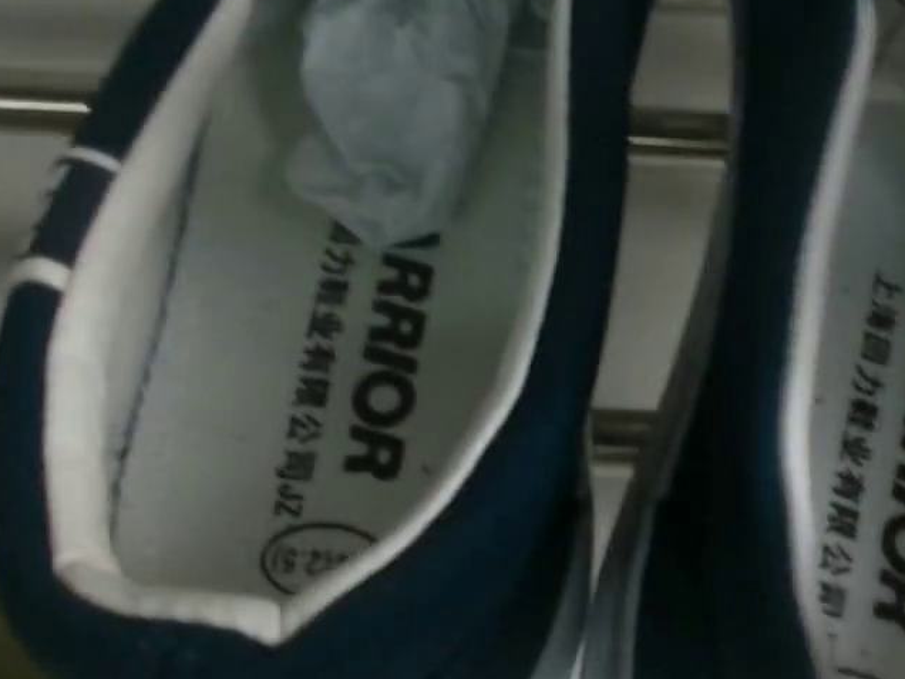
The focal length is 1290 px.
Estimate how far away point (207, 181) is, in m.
0.18
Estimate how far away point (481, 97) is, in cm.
18.7
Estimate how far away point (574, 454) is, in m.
0.14
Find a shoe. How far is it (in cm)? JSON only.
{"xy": [286, 440], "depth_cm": 17.0}
